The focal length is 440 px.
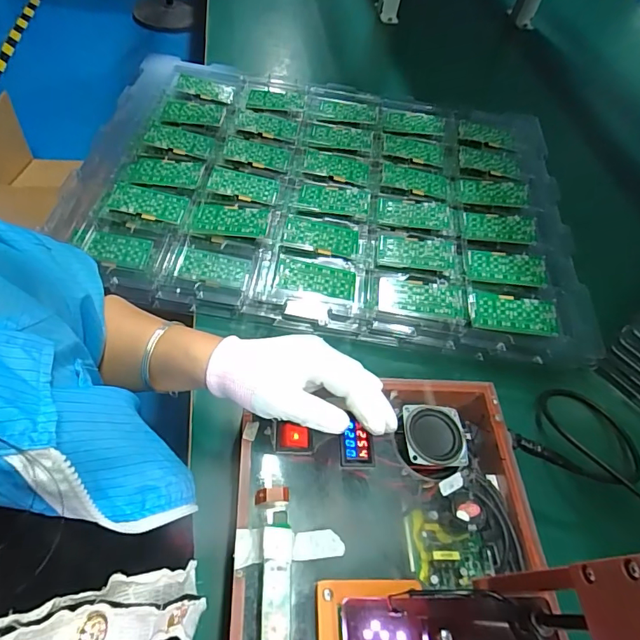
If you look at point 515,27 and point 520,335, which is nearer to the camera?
point 520,335

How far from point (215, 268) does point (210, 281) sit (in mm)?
19

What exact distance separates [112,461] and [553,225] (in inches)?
23.44

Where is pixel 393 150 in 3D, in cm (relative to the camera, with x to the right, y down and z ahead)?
(10.9, -25.6, 65.5)

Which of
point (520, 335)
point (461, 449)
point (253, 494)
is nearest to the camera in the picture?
point (253, 494)

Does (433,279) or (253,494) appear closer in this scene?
(253,494)

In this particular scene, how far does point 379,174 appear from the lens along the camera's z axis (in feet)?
2.045

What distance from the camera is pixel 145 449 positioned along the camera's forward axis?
10.86 inches

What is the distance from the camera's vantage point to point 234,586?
0.314 m

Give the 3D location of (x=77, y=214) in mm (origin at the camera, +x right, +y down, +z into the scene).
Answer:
(-330, -144, 566)

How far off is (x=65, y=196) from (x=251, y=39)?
2.366 ft

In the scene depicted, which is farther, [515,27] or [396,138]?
[515,27]

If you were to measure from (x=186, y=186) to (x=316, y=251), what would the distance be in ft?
0.656

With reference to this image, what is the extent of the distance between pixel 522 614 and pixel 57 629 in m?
0.269

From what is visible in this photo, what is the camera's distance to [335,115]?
0.682 metres

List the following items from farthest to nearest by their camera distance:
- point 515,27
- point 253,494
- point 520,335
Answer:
point 515,27 > point 520,335 > point 253,494

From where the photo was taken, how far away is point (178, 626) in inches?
10.48

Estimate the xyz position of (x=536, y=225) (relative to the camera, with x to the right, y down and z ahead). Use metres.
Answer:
(0.286, -0.127, 0.599)

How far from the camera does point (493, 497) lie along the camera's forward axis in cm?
38.6

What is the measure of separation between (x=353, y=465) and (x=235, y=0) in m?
1.229

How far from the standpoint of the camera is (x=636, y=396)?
54.0cm

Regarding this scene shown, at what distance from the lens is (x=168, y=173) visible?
57.2 centimetres

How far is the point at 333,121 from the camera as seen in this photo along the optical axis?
2.227 feet
